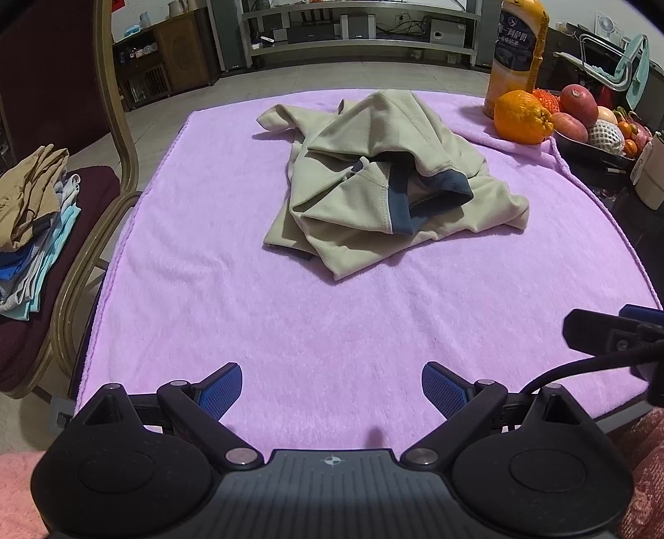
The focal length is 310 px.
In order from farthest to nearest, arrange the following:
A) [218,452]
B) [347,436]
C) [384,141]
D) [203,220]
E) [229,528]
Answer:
[203,220] → [384,141] → [347,436] → [218,452] → [229,528]

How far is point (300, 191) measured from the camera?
0.279 m

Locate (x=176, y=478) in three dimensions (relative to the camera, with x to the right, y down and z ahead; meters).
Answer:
(-0.032, 0.037, 0.048)

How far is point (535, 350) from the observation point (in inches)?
8.76

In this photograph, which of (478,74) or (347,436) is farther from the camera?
(478,74)

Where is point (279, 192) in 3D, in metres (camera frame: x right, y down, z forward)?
(-0.064, -0.118, 0.344)

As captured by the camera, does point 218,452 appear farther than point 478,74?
No

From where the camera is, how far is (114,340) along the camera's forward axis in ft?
0.807

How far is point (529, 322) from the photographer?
23.7cm

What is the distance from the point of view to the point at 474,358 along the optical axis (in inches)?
8.85

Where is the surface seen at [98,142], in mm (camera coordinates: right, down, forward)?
(-1680, -1080, 1519)

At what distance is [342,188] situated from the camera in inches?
10.42

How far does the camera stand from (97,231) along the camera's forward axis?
319mm

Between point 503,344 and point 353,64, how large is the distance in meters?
2.224

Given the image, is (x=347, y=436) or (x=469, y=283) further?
(x=469, y=283)

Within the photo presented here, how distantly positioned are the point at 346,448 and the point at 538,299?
0.218 m

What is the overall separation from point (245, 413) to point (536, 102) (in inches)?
21.57

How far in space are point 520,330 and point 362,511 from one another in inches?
9.69

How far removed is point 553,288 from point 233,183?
0.389m

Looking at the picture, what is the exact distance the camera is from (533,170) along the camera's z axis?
1.187 ft

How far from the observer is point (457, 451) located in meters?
0.063

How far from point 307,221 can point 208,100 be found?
6.258 feet

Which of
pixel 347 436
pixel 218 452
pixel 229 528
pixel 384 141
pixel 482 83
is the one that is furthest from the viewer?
pixel 482 83
